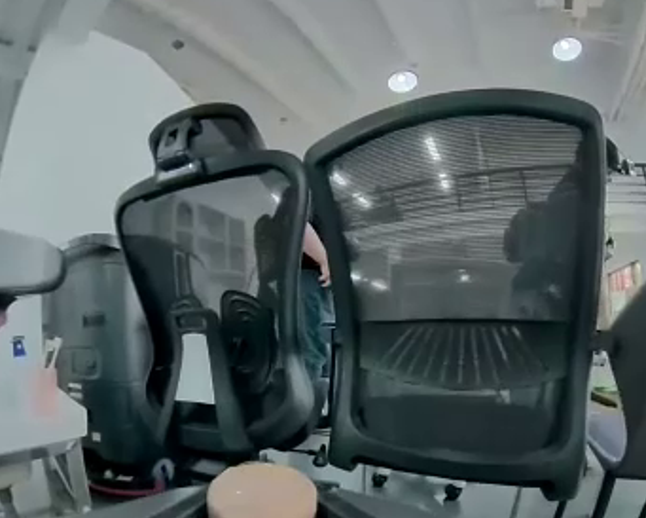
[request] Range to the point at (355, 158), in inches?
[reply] Approximately 19.2 in.
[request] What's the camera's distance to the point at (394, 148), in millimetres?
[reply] 460 mm.
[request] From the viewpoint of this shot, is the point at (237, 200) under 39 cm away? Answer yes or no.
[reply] No
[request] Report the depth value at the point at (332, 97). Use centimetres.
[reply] Approximately 600.2 cm.
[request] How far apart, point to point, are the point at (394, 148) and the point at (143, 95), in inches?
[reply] It's about 100.3 in.
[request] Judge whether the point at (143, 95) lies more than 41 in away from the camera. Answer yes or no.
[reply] Yes
